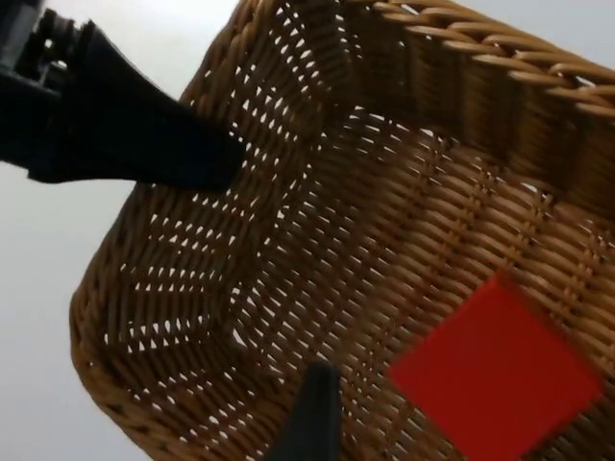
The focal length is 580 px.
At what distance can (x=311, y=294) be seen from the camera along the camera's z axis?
0.330 meters

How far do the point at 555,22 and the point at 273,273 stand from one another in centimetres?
21.2

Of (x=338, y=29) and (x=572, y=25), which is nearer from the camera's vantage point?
(x=338, y=29)

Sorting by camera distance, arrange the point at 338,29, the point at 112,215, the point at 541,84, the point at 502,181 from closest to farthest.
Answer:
the point at 541,84 → the point at 338,29 → the point at 502,181 → the point at 112,215

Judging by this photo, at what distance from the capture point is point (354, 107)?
1.063 feet

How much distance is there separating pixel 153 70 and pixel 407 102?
0.194m

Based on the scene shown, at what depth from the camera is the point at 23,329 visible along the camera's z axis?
41.8 cm

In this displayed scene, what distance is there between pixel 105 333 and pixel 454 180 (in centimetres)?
18.9

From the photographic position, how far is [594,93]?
20.2 centimetres

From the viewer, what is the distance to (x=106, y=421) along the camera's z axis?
0.390 metres

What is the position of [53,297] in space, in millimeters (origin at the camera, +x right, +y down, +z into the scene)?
(-177, 35, 413)

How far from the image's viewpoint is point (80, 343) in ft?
0.883

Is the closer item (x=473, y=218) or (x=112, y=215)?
(x=473, y=218)

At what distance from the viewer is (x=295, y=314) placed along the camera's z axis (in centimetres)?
33.3

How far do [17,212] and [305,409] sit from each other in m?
0.398

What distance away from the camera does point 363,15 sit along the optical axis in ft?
0.781

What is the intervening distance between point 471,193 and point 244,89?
125mm

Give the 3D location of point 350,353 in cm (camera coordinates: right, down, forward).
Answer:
(2.4, 5.8, 31.9)

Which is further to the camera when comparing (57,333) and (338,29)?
(57,333)

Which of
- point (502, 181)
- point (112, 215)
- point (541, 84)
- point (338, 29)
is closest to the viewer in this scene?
point (541, 84)

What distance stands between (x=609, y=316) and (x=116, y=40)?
1.160 ft

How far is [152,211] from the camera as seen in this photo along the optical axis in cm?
26.5

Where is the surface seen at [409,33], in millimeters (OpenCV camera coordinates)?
(40, -84, 231)
